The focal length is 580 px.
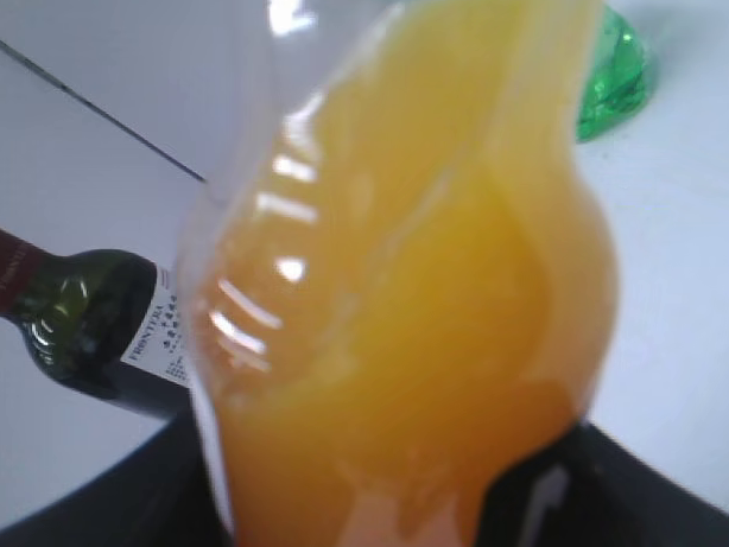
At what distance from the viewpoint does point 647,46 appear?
0.298 meters

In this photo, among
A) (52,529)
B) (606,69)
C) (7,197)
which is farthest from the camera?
(7,197)

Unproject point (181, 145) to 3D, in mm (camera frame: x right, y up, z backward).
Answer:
(-118, 83, -377)

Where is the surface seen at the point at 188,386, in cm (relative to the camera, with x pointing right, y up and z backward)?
(-7.3, -4.6, -24.4)

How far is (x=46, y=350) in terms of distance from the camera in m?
0.224

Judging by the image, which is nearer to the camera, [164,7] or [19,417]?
[164,7]

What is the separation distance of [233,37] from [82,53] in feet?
0.286

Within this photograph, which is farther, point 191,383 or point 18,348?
point 18,348

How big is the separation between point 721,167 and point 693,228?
0.095 feet

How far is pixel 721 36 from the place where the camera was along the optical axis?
0.884 feet

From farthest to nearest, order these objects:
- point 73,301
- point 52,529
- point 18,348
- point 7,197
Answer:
point 18,348
point 7,197
point 73,301
point 52,529

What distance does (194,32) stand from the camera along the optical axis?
13.89 inches

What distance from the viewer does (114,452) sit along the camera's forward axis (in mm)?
498

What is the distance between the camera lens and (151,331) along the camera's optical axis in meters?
0.229

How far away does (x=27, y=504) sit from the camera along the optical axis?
0.475 metres

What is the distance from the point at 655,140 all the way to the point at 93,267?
0.819 ft

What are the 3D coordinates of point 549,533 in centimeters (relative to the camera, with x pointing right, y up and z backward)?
(2.9, -4.1, -9.3)

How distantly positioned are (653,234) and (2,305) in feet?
0.829

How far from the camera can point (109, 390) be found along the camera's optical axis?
0.770 ft

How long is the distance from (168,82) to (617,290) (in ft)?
0.927

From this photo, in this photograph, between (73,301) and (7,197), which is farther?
(7,197)

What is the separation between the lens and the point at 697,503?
0.073 metres

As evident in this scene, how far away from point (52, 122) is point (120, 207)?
0.062 meters
